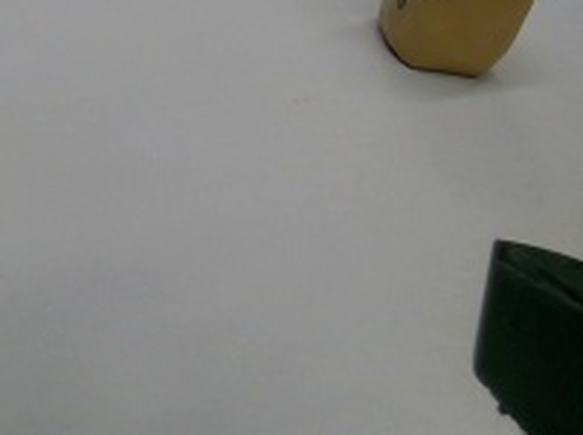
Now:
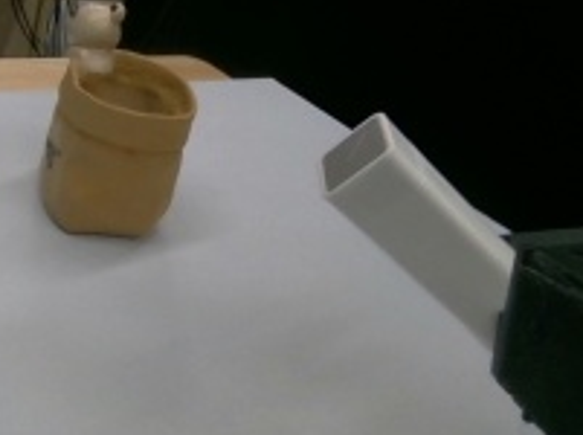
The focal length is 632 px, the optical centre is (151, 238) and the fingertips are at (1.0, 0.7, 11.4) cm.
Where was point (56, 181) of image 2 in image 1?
[409, 18]
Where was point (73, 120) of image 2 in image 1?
out of view
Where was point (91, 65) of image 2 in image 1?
out of view
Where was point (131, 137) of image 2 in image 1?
out of view
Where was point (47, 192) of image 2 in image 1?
[394, 31]
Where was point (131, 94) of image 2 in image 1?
out of view
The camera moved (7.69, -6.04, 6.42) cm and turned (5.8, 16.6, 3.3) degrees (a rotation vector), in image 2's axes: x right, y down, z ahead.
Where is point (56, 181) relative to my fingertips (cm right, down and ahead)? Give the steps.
Same point in image 1: (409, 18)
Lens distortion: small
With the camera's turn undone = (409, 18) rotated by (-5.8, -16.6, -3.3) degrees = (199, 92)
Parallax in x = 199 - 56 = 143 px
Pixels from centre = 199 - 151 = 48 px
Depth = (focal length * move right - pixels from centre * move ahead) / parallax = (632 * 7.69 - 48 * 6.42) / 143 = (4860.08 - 308.16) / 143 = 4551.92 / 143 = 31.8 cm
Right of the camera = (x - centre x) * depth / focal length = (56 - 151) * 31.8 / 632 = -4.8 cm
Down from the camera = (y - centre y) * depth / focal length = (181 - 238) * 31.8 / 632 = -2.9 cm
From the fingertips = (right, down, depth) - fingertips = (-4.8, -2.9, 31.8) - (1.0, 0.7, 11.4) = (-5.8, -3.6, 20.4) cm
Between the fingers? no
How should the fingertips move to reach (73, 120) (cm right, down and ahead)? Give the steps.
Same point in image 1: out of view, so can't triangulate
Depth ~ 29.7 cm
Right of the camera = (x - centre x) * depth / focal length = (73 - 151) * 29.7 / 632 = -3.7 cm
Down from the camera = (y - centre y) * depth / focal length = (120 - 238) * 29.7 / 632 = -5.5 cm
From the fingertips = (right, down, depth) - fingertips = (-3.7, -5.5, 29.7) - (1.0, 0.7, 11.4) = (-4.7, -6.2, 18.3) cm
Between the fingers? no
